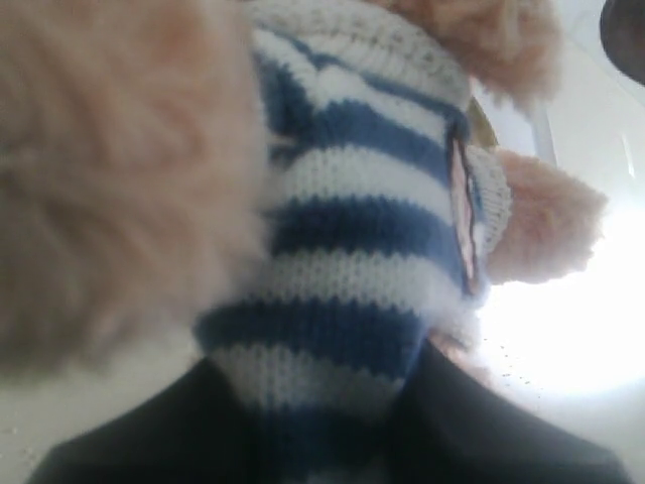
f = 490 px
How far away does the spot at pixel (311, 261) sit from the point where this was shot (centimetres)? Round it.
9

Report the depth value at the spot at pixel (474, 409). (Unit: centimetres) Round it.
8

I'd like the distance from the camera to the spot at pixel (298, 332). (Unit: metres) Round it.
0.08

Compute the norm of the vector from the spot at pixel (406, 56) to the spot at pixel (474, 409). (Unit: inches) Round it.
3

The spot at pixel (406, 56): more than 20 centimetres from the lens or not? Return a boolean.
False

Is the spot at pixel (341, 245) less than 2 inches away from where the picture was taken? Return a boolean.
False

